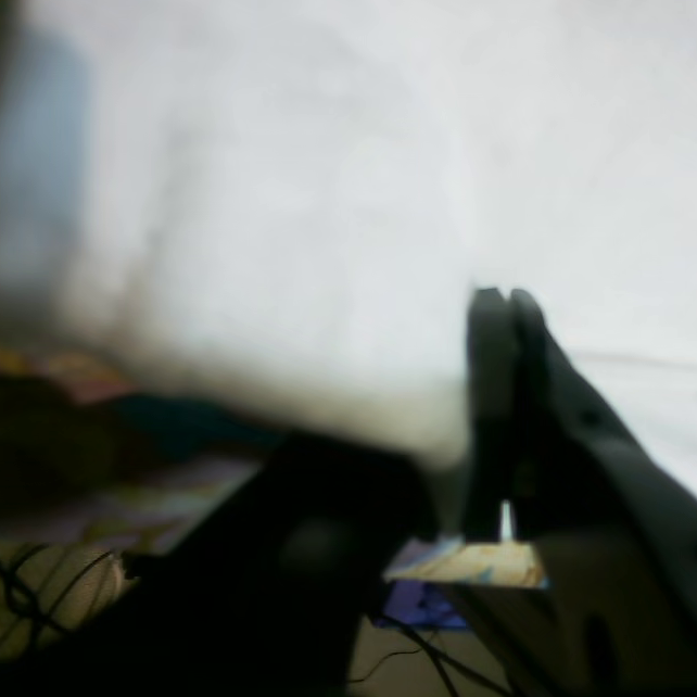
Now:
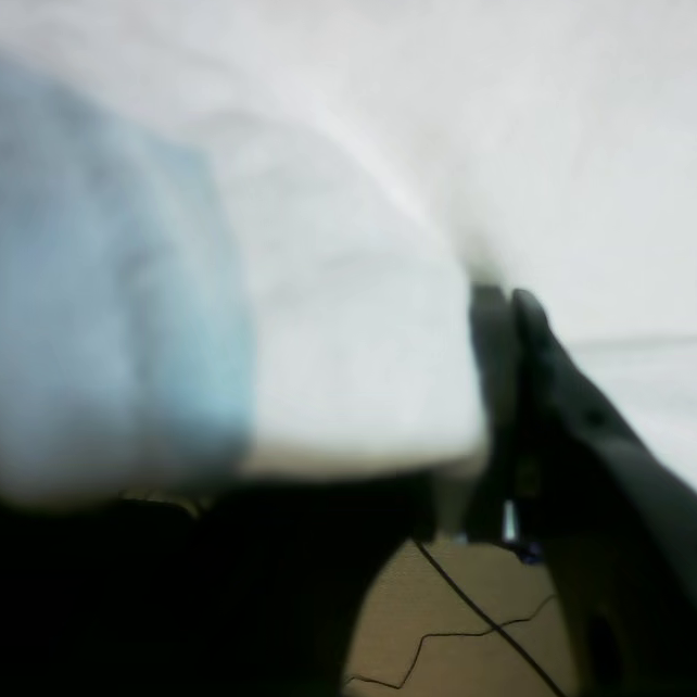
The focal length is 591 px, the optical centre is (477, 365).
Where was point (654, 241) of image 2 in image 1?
[579, 295]
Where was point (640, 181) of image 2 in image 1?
[573, 234]
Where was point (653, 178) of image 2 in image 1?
[585, 233]
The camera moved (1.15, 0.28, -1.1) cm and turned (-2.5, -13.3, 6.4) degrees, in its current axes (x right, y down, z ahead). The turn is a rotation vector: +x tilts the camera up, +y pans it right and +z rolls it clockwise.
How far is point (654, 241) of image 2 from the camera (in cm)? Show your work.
Same point in image 1: (579, 295)
Lens distortion: small
Corrected for the turn = (579, 295) rotated by (2.5, 13.3, -6.4) degrees = (719, 243)
Parallax in x = 719 - 654 = 65 px
Pixels from centre = 719 - 477 = 242 px
Depth = (focal length × move right - pixels from centre × move ahead) / parallax = (591 × 1.15 - 242 × (-1.1)) / 65 = (679.65 - (-266.2)) / 65 = 945.85 / 65 = 14.6 cm
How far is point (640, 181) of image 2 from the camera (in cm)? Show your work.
Same point in image 1: (573, 234)
Lens distortion: small
Corrected for the turn = (573, 234) rotated by (2.5, 13.3, -6.4) degrees = (705, 178)
Parallax in x = 705 - 640 = 65 px
Pixels from centre = 705 - 477 = 228 px
Depth = (focal length × move right - pixels from centre × move ahead) / parallax = (591 × 1.15 - 228 × (-1.1)) / 65 = (679.65 - (-250.8)) / 65 = 930.45 / 65 = 14.3 cm
